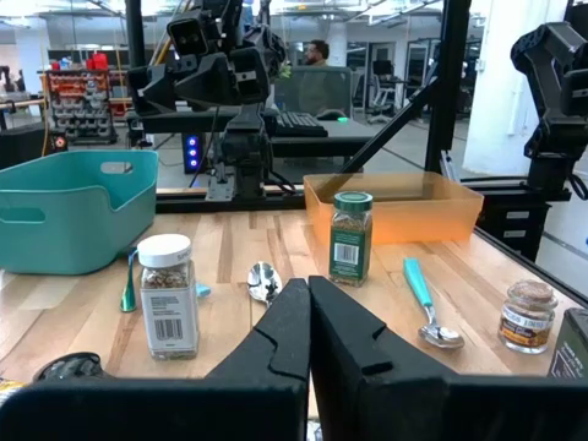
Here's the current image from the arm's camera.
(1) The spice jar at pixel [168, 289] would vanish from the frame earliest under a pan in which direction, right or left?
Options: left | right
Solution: right
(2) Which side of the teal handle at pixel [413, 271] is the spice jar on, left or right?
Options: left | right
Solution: left
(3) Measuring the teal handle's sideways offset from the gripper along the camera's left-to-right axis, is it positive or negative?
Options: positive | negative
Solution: positive
